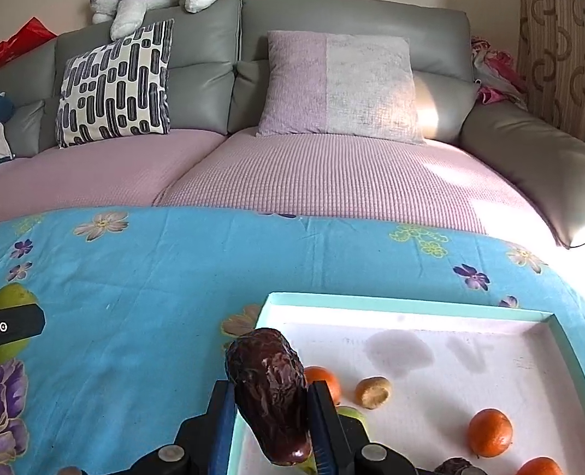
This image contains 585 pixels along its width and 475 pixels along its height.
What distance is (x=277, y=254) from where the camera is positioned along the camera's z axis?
372mm

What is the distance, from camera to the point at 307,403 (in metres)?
0.109

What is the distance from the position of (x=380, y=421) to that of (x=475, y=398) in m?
0.086

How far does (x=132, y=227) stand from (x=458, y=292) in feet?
1.360

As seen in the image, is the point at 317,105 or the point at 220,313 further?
the point at 317,105

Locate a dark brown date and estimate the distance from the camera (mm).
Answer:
[269, 400], 107 mm

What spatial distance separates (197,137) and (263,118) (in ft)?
0.688

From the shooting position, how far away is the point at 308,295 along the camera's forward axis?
0.271 metres

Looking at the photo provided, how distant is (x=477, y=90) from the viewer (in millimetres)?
912

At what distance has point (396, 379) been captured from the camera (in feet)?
0.763

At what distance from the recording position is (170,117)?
3.057ft

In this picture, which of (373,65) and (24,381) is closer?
(24,381)

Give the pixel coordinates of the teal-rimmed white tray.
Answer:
(563, 345)

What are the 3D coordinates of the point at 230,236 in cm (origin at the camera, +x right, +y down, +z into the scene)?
(-7.4, -0.2, 39.9)

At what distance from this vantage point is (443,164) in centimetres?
63.8

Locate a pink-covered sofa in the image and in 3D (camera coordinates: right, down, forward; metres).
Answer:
(324,168), at (0.056, -0.122, 0.583)

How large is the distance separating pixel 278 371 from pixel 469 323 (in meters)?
0.235

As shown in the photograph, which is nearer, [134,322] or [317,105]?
[134,322]

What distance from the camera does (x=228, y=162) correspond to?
2.043 feet

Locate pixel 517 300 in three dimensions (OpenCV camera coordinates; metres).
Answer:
(0.262, 0.057, 0.320)
